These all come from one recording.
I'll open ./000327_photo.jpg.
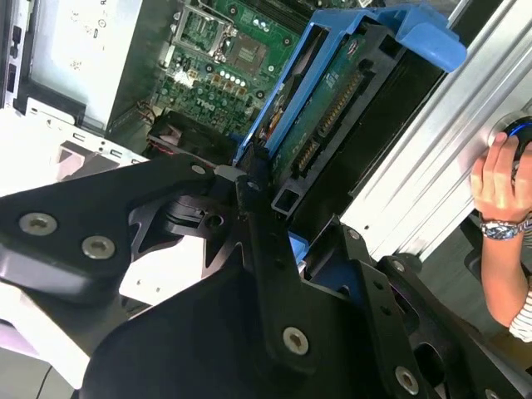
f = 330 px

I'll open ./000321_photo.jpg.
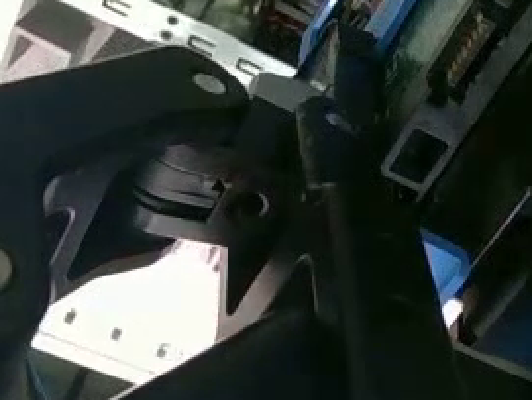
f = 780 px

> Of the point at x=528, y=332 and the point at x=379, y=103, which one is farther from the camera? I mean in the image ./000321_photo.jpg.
the point at x=379, y=103
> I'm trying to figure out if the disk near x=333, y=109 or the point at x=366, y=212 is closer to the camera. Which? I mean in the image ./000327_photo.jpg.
the disk near x=333, y=109
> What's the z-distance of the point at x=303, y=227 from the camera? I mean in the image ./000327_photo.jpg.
12.9 centimeters
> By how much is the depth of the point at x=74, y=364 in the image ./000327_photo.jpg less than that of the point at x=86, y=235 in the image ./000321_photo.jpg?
4.5 centimeters
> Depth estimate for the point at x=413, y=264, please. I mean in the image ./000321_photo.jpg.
8.8 centimeters
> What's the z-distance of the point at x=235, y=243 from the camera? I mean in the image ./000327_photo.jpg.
9.6 centimeters
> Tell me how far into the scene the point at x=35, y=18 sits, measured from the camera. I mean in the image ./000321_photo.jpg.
49.2 centimeters
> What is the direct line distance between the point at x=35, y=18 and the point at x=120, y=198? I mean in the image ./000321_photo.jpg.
41.9 centimeters
